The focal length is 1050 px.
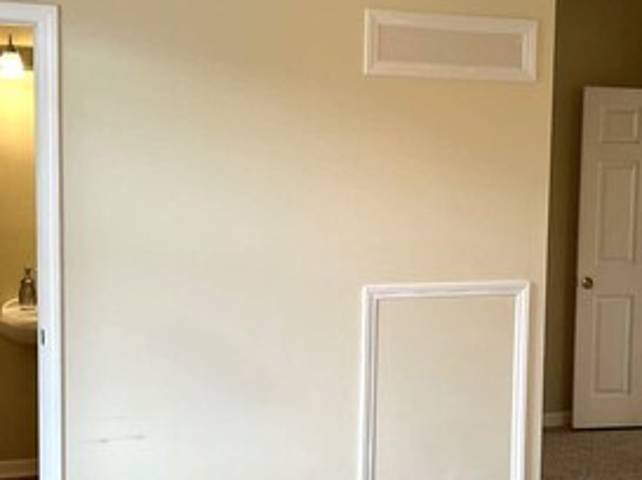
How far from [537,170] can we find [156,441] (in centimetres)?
191

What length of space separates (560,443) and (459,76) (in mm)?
2444

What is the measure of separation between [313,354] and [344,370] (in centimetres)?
15

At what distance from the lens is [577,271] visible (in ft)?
19.8

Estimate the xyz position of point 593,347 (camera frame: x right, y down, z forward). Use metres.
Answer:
(1.60, 0.63, 6.01)

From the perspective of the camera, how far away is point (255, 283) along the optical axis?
4066 mm

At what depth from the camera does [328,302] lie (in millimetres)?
4158

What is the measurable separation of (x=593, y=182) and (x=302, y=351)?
2.59 meters

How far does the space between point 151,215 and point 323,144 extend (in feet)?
2.33

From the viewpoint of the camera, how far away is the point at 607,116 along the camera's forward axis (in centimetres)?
597

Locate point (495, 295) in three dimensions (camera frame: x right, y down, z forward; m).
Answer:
(0.74, 0.23, 4.38)

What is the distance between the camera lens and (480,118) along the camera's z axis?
432cm

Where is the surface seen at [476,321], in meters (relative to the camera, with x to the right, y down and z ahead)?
(0.65, 0.34, 4.36)

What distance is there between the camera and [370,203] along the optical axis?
419 centimetres

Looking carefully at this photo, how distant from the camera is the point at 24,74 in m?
5.13

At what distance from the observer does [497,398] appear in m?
4.41

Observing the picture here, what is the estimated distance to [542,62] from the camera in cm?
440

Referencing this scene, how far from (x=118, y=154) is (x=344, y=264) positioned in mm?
954
